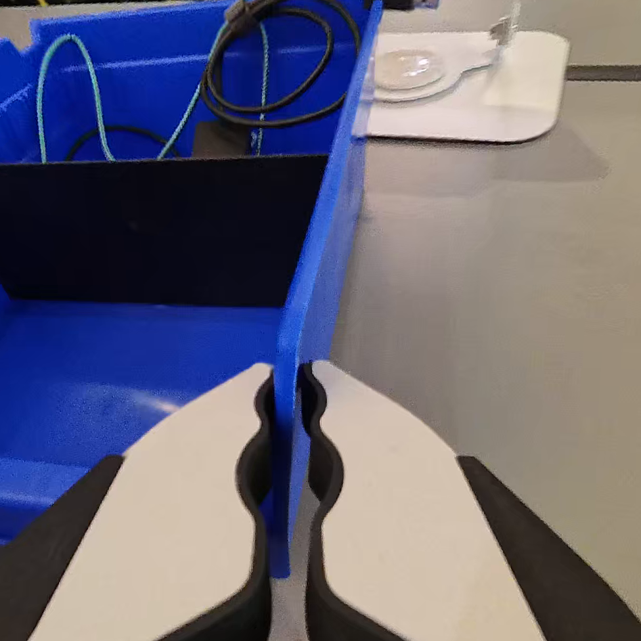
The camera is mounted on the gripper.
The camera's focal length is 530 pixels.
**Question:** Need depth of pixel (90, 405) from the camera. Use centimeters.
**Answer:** about 22.8cm

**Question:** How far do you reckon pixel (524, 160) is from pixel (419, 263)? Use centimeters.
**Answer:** about 11.8cm

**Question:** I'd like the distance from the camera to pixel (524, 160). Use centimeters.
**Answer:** about 36.8cm

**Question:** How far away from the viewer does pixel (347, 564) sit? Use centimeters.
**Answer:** about 7.0cm

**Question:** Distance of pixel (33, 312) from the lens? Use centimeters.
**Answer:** about 28.2cm

